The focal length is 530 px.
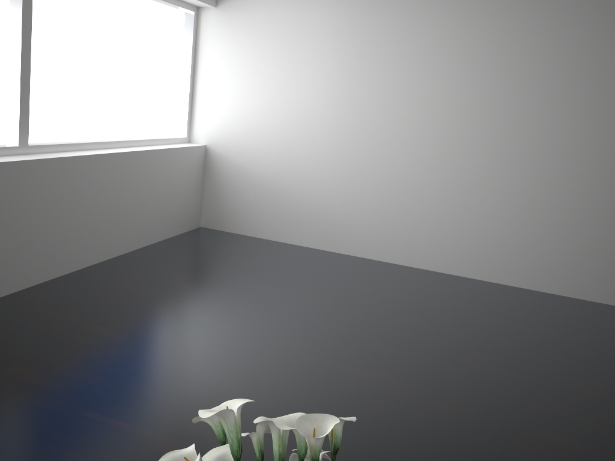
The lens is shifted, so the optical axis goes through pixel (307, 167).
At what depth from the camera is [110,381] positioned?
2.52 m

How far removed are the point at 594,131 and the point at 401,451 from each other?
316cm

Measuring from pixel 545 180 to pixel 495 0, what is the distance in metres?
1.56

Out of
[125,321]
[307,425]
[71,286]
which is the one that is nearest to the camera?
[307,425]

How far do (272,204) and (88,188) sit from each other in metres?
1.86

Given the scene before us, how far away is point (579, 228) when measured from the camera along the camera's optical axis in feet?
14.3

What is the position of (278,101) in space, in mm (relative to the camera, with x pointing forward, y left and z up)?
(5167, 279, 645)

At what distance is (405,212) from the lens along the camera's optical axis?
4826mm

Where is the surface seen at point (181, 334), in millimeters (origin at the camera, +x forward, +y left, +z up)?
(3085, 737, -975)

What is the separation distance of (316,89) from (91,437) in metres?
3.57

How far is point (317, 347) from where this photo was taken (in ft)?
10.1

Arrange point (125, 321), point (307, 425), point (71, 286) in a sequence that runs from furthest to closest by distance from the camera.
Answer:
point (71, 286) → point (125, 321) → point (307, 425)

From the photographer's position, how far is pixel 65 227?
380 cm

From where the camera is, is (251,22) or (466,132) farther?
(251,22)

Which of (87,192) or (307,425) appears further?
(87,192)

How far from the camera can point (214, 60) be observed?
537 centimetres

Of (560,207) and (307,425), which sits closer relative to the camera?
(307,425)

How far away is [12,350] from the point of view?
2.72m

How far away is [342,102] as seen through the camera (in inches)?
195

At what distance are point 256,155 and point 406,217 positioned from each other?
5.27 feet

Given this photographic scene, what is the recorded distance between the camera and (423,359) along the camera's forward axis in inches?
120

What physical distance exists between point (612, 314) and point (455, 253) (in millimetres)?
1270

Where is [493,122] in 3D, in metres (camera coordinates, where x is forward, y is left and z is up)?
(4.50, -1.58, 0.38)
